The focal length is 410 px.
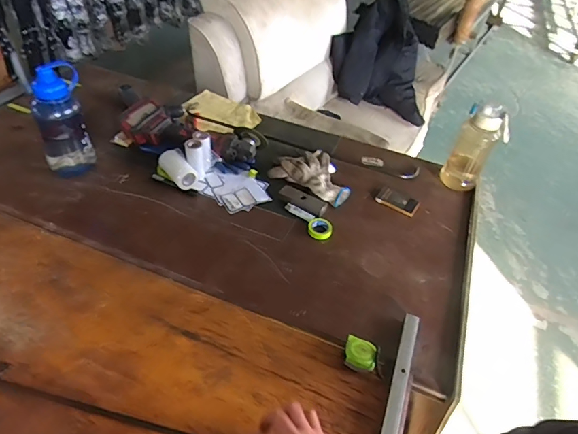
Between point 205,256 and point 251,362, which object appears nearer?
point 251,362

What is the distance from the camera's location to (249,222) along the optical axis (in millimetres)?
986

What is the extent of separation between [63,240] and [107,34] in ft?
5.679

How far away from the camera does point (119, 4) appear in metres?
2.196

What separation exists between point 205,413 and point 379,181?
28.16 inches

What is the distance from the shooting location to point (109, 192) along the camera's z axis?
1.014 meters

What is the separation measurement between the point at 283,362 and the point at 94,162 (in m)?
0.748

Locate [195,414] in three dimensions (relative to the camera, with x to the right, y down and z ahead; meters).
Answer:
(-0.151, 0.319, 0.661)

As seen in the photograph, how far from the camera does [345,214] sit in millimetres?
1031

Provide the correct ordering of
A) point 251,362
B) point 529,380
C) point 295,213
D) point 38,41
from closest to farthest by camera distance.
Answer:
point 251,362 → point 295,213 → point 529,380 → point 38,41

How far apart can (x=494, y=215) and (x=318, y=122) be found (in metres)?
1.069

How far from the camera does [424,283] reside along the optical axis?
88.8 cm

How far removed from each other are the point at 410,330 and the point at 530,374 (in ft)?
3.685

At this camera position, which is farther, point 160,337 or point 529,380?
point 529,380

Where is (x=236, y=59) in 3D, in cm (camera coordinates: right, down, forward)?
(-22.4, -67.7, 175.9)

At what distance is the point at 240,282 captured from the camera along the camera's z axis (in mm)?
848

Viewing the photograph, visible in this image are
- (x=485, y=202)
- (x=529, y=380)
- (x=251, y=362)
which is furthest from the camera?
(x=485, y=202)

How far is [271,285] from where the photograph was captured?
855 mm

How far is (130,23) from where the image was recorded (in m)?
2.311

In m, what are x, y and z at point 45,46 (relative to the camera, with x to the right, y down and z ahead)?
(-1.125, -0.786, 1.888)

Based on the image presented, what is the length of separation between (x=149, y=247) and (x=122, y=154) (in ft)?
1.239

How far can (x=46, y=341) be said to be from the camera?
0.718 metres

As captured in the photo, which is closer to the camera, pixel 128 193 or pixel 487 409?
pixel 128 193
